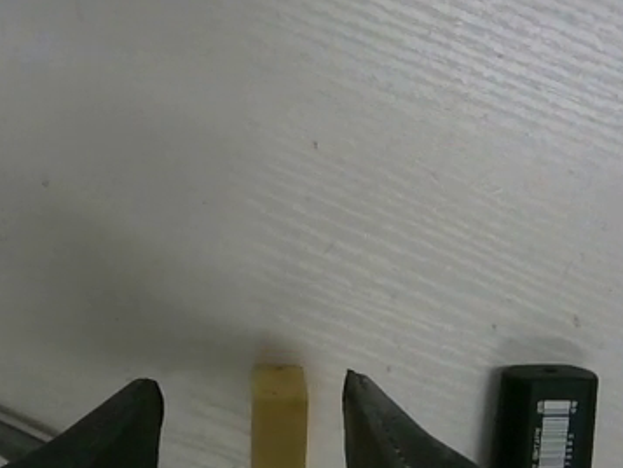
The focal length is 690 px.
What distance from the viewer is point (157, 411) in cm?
14.1

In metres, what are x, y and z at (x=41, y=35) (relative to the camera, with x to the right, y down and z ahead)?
(-0.060, -0.044, 0.155)

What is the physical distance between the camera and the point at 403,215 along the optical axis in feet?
0.56

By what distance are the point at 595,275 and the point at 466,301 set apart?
0.03 m

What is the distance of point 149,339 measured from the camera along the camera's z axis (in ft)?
0.56

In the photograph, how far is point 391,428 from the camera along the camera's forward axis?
0.351 feet

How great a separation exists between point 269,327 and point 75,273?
49 mm

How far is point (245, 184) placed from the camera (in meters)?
0.16

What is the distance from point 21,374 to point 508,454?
12.5 cm

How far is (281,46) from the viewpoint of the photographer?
16.0 centimetres

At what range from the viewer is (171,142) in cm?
16.1

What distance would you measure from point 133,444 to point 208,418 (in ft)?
0.20

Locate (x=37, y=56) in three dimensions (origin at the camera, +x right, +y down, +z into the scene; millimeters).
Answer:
(-61, -39, 155)

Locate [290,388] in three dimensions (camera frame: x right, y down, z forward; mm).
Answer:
(-5, 36, 159)

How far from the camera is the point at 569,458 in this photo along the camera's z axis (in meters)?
0.17

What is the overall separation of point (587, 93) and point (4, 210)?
14.0 cm

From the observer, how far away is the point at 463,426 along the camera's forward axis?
181mm

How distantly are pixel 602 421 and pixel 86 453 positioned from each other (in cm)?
14.3
